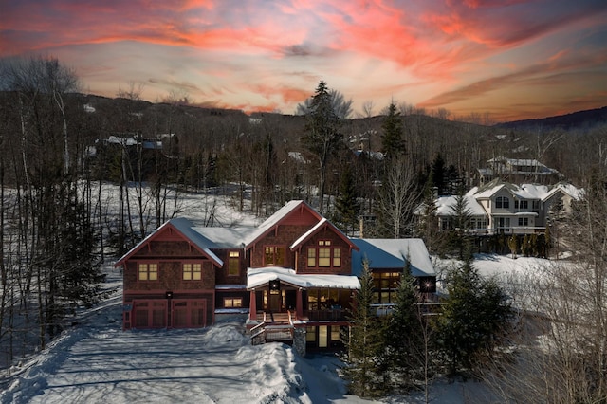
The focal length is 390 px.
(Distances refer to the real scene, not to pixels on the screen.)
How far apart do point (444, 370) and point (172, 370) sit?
49.6ft

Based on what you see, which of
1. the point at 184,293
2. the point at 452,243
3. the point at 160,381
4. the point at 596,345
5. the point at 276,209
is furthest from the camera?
the point at 276,209

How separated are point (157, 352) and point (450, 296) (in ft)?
55.9

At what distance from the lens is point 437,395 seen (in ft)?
67.7

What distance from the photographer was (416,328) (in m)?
22.0

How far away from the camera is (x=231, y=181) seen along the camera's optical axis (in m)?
70.7

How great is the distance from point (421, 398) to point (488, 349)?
193 inches

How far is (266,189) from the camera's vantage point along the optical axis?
52.3 metres

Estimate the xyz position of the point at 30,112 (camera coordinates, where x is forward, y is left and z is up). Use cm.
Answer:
(2708, 1907, 627)

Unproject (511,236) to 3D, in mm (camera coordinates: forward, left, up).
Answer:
(46062, -24772, -4119)

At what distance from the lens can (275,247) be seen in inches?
1094

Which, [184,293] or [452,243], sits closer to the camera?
[184,293]

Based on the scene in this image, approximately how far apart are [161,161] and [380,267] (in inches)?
1449

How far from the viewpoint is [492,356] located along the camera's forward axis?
21500 millimetres

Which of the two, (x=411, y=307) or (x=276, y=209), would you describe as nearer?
(x=411, y=307)

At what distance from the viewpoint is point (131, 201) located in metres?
55.7

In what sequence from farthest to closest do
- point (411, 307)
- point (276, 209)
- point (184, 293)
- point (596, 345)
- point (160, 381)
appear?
point (276, 209), point (184, 293), point (411, 307), point (160, 381), point (596, 345)

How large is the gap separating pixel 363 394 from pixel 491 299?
9091mm

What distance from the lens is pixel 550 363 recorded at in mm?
12961

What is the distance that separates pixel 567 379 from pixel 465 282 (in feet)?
33.0

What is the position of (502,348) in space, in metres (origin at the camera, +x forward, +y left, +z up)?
(21.61, -11.09, -8.18)

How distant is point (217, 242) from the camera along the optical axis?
2823 cm

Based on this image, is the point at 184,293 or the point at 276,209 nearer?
the point at 184,293
